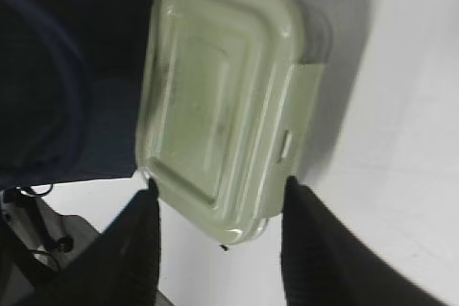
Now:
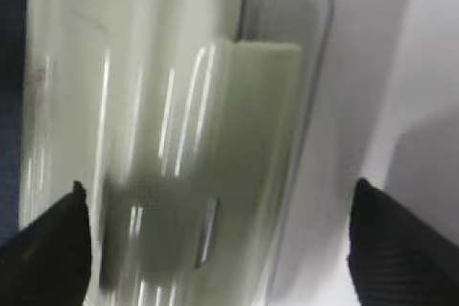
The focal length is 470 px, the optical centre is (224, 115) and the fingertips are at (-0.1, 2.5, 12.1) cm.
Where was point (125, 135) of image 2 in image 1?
[241, 105]
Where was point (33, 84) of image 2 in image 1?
[159, 73]
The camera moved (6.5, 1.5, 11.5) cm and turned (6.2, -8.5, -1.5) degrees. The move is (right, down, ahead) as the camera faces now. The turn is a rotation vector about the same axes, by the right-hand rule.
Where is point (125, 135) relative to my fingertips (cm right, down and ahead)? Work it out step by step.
In image 1: (241, 105)
Lens distortion: small
With the camera's turn undone = (241, 105) rotated by (-6.2, 8.5, 1.5) degrees = (312, 158)
Disparity in x = 312 − 125 = 187 px
Pixels from centre = 312 − 224 = 88 px
Depth = (focal length × move right − pixels from centre × move ahead) ÷ disparity = (470 × 6.5 − 88 × 11.5) ÷ 187 = (3055 − 1012) ÷ 187 = 2043 ÷ 187 = 10.9 cm
Right of the camera = (x − centre x) × depth ÷ focal length = (125 − 224) × 10.9 ÷ 470 = -2.3 cm
Down from the camera = (y − centre y) × depth ÷ focal length = (135 − 115) × 10.9 ÷ 470 = 0.5 cm
Offset = (right, down, depth) − fingertips = (-2.3, 0.5, 10.9) − (-0.1, 2.5, 12.1) = (-2.2, -2.0, -1.2) cm
Would the fingertips close on that exact spot? no
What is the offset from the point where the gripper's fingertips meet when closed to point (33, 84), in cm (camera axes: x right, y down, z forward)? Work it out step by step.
In image 1: (159, 73)
Lens distortion: small
With the camera's turn undone = (159, 73) rotated by (-6.2, 8.5, 1.5) degrees = (230, 123)
Disparity in x = 230 − 33 = 197 px
Pixels from centre = 230 − 224 = 6 px
Depth = (focal length × move right − pixels from centre × move ahead) ÷ disparity = (470 × 6.5 − 6 × 11.5) ÷ 197 = (3055 − 69) ÷ 197 = 2986 ÷ 197 = 15.2 cm
Right of the camera = (x − centre x) × depth ÷ focal length = (33 − 224) × 15.2 ÷ 470 = -6.2 cm
Down from the camera = (y − centre y) × depth ÷ focal length = (84 − 115) × 15.2 ÷ 470 = -1.0 cm
Offset = (right, down, depth) − fingertips = (-6.2, -1.0, 15.2) − (-0.1, 2.5, 12.1) = (-6.1, -3.5, 3.1) cm
Would the fingertips close on that exact spot? no
